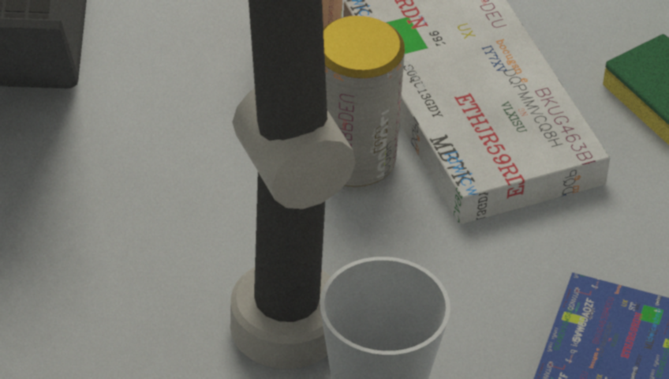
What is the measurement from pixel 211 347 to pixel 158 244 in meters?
0.107

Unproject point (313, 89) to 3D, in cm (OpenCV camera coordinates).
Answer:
(-1.4, -6.5, 183.8)

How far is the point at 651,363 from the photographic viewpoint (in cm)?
201.7

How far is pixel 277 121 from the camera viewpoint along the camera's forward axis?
1.853 m

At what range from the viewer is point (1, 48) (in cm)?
206.7

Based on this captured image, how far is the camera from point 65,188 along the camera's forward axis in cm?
212.7

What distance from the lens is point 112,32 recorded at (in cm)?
224.7

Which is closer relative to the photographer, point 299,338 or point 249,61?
point 299,338

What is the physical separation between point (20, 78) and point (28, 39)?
143mm

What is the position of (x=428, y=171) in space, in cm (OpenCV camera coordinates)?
(7.2, -1.4, 215.1)

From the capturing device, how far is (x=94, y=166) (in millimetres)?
2143

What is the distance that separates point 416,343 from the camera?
199.3 cm

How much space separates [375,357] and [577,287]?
0.729 feet

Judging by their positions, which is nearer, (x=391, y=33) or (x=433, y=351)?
(x=433, y=351)

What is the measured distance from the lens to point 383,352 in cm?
190.4

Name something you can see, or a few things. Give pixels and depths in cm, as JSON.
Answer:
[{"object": "can", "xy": [365, 91], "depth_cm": 206.3}]

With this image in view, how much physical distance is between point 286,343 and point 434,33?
13.55 inches
